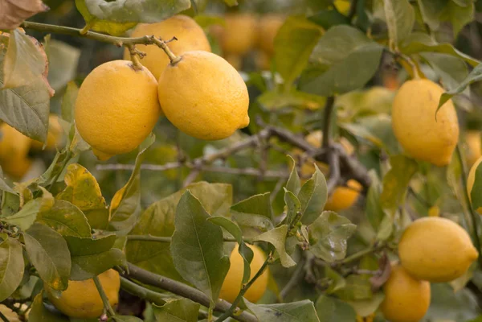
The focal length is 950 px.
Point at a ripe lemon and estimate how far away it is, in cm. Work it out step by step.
Pixel: (116, 108)
Endpoints: (99, 158), (132, 63)
Apparent size = √((132 - 99)² + (158 - 63)²) = 101 px
Physical size ≈ 8.0 cm
Depth = focal length · physical size / apparent size = 950 · 8.0 / 101 = 75.2 cm
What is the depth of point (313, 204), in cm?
77.0
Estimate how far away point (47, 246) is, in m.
0.737
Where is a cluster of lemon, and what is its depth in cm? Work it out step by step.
Pixel: (161, 92)
Endpoints: (75, 115), (237, 72)
Apparent size = √((237 - 75)² + (115 - 72)²) = 168 px
Physical size ≈ 13.3 cm
Depth = focal length · physical size / apparent size = 950 · 13.3 / 168 = 75.2 cm
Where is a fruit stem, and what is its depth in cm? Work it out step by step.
Pixel: (104, 296)
Endpoints: (94, 276), (112, 315)
Apparent size = √((112 - 94)² + (315 - 276)²) = 43 px
Physical size ≈ 3.6 cm
Depth = focal length · physical size / apparent size = 950 · 3.6 / 43 = 79.5 cm
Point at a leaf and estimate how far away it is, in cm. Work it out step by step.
Pixel: (198, 247)
Endpoints: (184, 193), (213, 303)
Apparent size = √((213 - 184)² + (303 - 193)²) = 114 px
Physical size ≈ 9.2 cm
Depth = focal length · physical size / apparent size = 950 · 9.2 / 114 = 76.7 cm
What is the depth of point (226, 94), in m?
0.748
